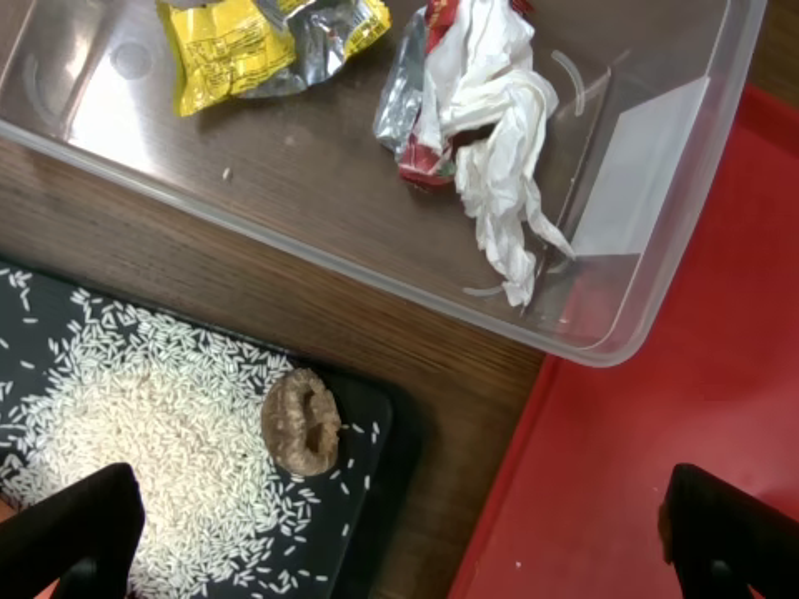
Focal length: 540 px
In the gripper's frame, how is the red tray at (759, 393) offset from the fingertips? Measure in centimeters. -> 21.2 centimetres to the right, 11.8 centimetres down, 19.3 centimetres forward
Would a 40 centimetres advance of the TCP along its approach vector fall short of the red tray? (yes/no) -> no
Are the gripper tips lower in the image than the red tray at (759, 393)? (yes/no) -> yes
